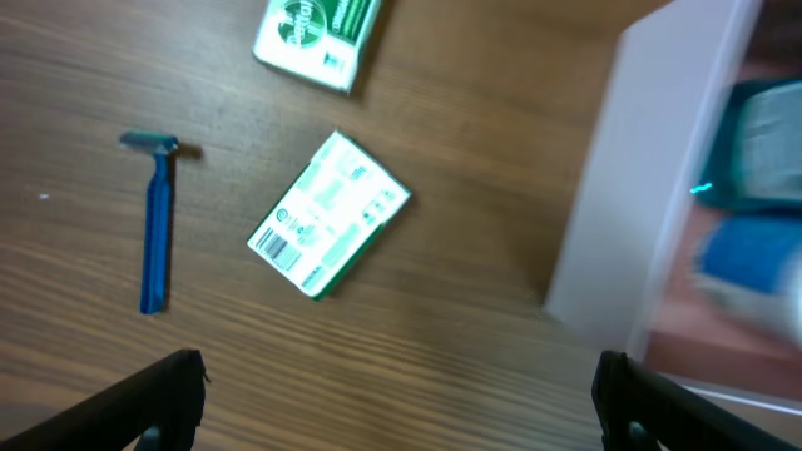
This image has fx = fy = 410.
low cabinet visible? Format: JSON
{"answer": false}

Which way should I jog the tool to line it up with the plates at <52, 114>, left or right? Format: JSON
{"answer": null}

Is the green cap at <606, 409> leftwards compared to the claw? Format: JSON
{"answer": null}

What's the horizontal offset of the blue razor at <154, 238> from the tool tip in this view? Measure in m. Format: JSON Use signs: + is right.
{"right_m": -0.153}

